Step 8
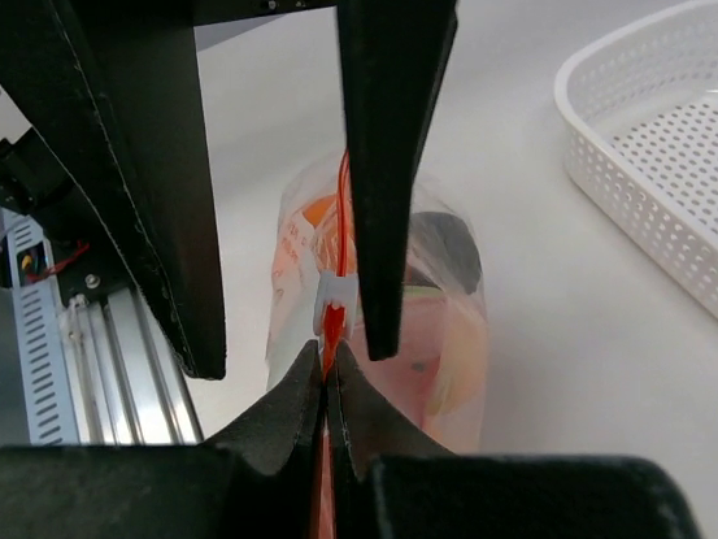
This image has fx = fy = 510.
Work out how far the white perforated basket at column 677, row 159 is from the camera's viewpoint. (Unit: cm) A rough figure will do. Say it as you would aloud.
forty-seven centimetres
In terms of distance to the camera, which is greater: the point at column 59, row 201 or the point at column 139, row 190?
the point at column 59, row 201
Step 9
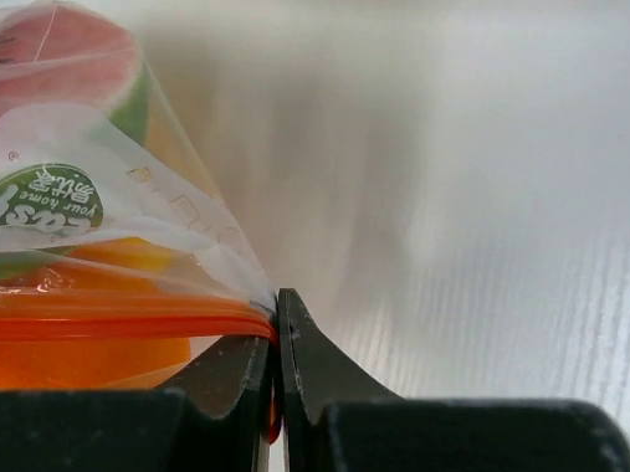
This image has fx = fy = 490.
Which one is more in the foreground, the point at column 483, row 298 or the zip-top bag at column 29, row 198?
the zip-top bag at column 29, row 198
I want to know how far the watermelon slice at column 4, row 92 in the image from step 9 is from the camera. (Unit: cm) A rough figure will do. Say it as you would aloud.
sixteen centimetres
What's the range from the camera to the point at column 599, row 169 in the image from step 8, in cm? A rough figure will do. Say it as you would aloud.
forty-one centimetres
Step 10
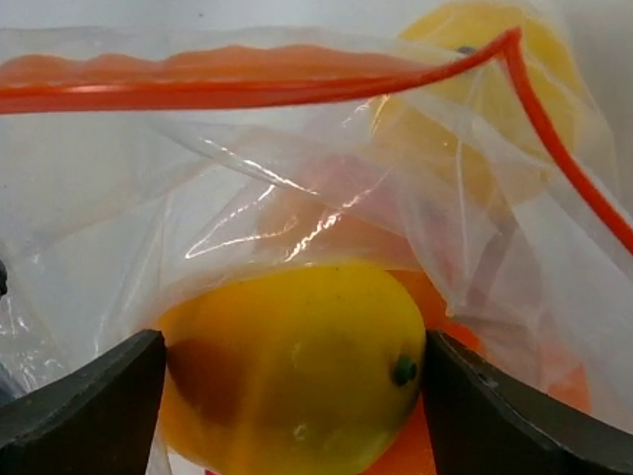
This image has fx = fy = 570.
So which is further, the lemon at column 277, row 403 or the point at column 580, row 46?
the point at column 580, row 46
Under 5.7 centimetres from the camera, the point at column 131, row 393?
no
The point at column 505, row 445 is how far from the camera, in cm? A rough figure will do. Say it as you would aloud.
nine centimetres
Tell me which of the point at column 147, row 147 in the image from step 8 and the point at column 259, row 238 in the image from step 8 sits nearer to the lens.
the point at column 147, row 147 in the image from step 8
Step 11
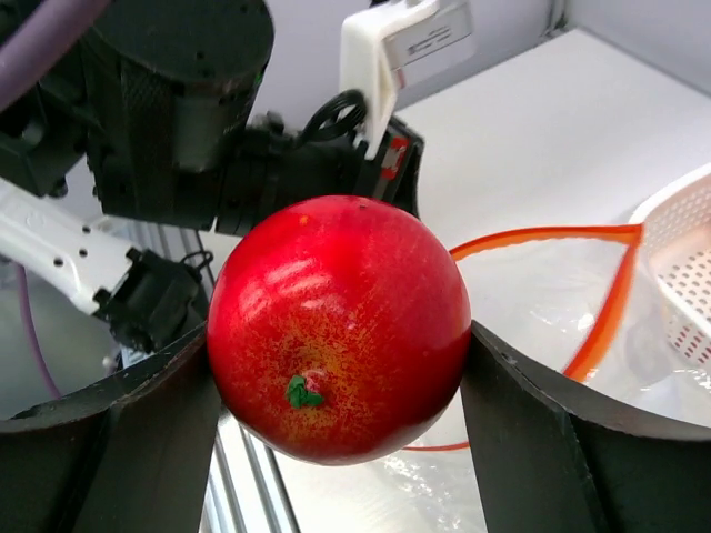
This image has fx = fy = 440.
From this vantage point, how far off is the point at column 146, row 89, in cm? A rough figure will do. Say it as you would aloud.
thirteen centimetres
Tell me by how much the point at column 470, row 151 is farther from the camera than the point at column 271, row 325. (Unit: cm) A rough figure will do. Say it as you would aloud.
fifty-one centimetres
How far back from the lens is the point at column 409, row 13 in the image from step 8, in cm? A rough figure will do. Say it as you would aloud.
seven centimetres
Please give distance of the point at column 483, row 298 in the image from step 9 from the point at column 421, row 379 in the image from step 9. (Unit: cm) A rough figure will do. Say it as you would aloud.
five centimetres
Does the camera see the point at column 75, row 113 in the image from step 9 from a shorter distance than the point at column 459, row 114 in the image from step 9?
yes
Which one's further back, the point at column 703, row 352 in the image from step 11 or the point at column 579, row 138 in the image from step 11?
the point at column 579, row 138 in the image from step 11
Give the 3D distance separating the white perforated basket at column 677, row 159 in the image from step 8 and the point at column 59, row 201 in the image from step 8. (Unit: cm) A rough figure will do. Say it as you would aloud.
fifty-seven centimetres
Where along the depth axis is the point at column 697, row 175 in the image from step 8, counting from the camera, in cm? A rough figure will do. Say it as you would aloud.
forty-six centimetres
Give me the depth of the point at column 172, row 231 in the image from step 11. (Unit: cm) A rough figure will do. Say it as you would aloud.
sixty-three centimetres
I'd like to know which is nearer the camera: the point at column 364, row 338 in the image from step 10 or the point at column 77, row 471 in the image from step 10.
the point at column 77, row 471 in the image from step 10
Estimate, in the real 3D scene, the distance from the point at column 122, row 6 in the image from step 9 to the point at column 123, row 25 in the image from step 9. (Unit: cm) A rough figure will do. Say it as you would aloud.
one centimetre
